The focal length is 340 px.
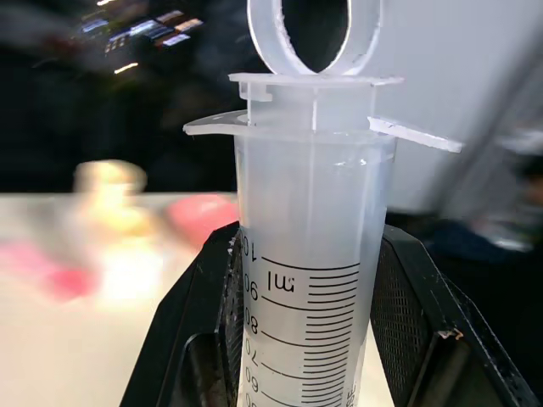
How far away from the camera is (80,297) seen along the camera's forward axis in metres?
0.385

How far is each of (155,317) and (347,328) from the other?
4.5 cm

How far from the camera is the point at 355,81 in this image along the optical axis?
0.068m

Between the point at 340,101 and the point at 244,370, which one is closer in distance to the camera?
the point at 340,101

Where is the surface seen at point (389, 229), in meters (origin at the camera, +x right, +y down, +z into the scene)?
(0.030, 0.006, 0.085)

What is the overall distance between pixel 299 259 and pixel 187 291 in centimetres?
2.5

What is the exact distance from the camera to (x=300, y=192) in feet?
0.237

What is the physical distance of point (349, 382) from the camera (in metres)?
0.089

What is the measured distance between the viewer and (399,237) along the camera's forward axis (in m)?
0.082

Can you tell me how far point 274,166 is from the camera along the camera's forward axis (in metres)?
0.073

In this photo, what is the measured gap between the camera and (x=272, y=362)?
85mm

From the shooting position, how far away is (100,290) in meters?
0.402

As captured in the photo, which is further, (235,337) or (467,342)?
(235,337)

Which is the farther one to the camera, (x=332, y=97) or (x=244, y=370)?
(x=244, y=370)

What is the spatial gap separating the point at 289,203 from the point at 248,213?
12mm

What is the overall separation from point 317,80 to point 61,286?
0.423 meters

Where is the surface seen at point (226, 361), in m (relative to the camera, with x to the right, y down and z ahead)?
(-0.008, 0.030, 0.064)

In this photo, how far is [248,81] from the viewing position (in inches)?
2.87

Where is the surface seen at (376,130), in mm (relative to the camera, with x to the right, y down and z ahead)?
(23, -16, 73)

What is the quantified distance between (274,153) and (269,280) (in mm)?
30
